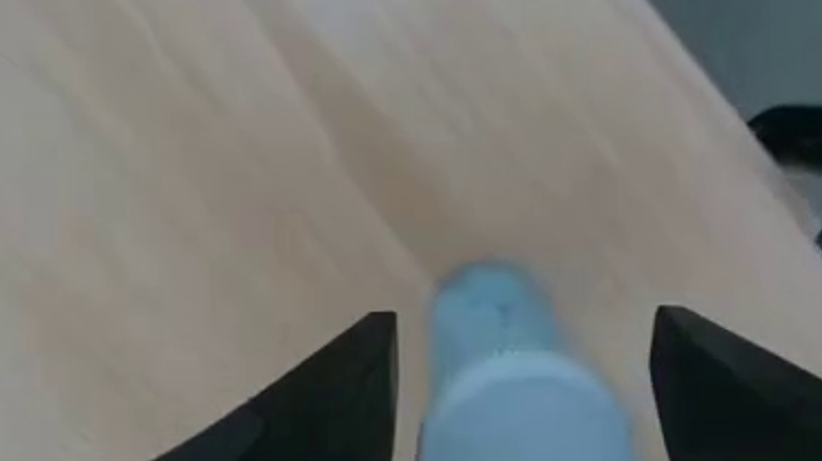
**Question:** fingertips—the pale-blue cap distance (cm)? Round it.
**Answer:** 3

